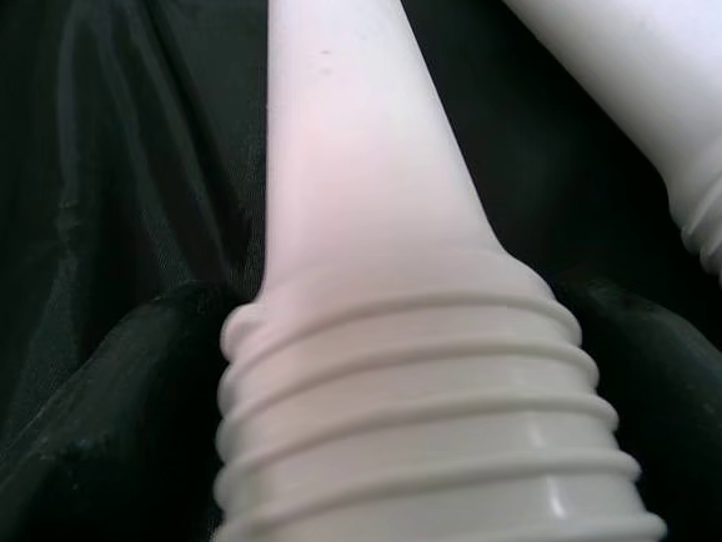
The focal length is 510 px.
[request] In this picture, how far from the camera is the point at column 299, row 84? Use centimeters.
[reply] Around 8.9 centimeters.
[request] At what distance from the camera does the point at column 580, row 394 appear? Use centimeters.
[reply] Roughly 6.1 centimeters.
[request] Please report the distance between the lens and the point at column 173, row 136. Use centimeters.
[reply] The camera is 12.5 centimeters from the point at column 173, row 136.
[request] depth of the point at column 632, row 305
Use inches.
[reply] Depth: 2.9 inches.
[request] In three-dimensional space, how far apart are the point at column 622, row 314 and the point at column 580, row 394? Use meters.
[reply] roughly 0.017 meters
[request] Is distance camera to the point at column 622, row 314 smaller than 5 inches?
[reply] yes
